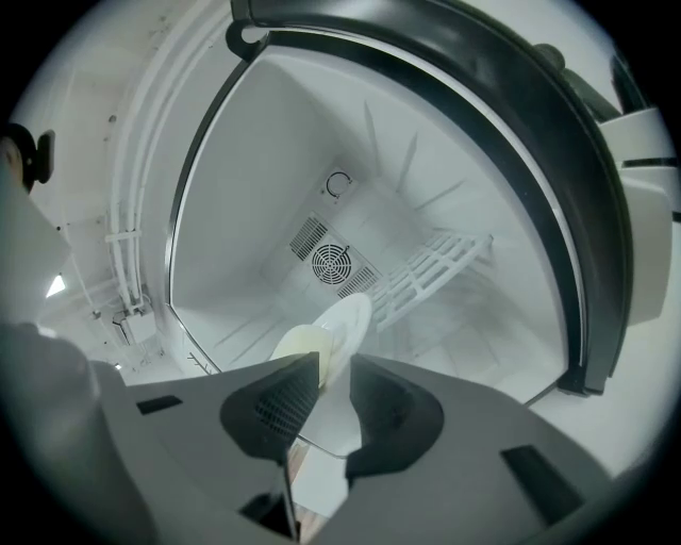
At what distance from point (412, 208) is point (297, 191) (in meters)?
0.196

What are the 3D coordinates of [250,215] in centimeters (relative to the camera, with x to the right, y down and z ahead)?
(-13.1, -8.9, 22.0)

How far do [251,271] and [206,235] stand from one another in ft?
0.611

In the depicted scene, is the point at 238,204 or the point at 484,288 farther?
the point at 484,288

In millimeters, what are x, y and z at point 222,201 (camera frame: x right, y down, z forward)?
(-138, -87, 162)

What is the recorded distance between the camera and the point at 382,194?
0.825 ft

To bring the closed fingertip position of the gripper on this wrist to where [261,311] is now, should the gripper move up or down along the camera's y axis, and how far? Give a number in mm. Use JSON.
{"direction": "down", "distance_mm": 30}

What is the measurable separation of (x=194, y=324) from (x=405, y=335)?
403 mm

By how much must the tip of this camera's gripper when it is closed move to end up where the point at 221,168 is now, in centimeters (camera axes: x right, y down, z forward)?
(-11.2, -16.2, 2.2)

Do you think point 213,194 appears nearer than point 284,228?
Yes

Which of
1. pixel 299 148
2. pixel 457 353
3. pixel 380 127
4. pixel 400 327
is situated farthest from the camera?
pixel 400 327

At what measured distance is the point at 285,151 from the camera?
0.172 m

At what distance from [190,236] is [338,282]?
254 millimetres

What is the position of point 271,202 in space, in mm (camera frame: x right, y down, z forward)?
(-105, -114, 237)

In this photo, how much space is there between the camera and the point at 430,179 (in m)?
0.107

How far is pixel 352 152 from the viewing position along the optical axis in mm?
211

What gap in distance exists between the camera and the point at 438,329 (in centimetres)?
27.4

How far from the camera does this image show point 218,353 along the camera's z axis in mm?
214

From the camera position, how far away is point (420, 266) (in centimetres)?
17.3

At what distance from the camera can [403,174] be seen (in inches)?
5.57

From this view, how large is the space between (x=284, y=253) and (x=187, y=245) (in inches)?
7.77

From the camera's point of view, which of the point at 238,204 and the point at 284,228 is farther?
the point at 284,228

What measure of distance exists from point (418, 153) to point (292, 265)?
0.307 meters

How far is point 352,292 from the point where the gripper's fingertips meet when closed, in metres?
0.221

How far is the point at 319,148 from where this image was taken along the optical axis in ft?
0.681

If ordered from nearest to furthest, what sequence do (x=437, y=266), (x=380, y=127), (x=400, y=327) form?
(x=380, y=127)
(x=437, y=266)
(x=400, y=327)

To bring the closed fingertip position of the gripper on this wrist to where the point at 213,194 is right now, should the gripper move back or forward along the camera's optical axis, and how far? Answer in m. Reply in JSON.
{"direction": "forward", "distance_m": 0.037}
